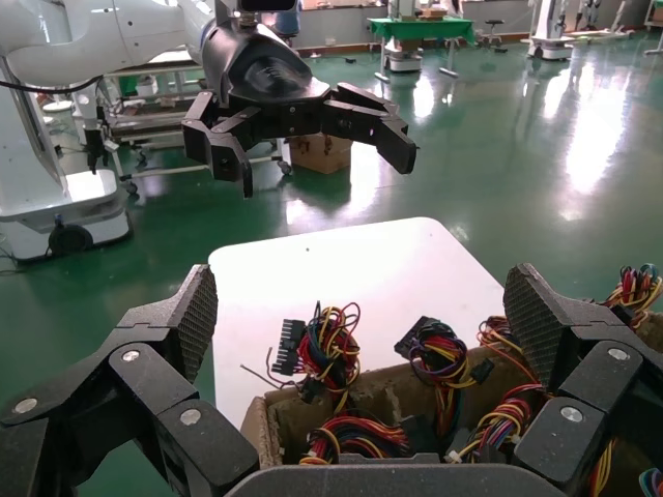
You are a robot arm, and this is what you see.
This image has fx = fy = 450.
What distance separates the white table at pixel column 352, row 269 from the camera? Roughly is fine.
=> about 3 feet
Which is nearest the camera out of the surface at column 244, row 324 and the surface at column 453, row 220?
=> the surface at column 244, row 324
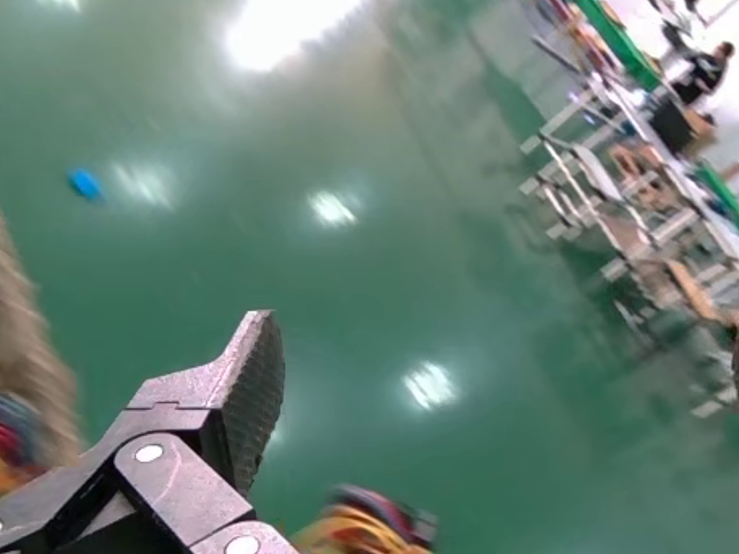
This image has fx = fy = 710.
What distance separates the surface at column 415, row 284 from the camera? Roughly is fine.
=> about 8 feet
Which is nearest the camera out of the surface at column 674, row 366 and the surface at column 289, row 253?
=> the surface at column 289, row 253
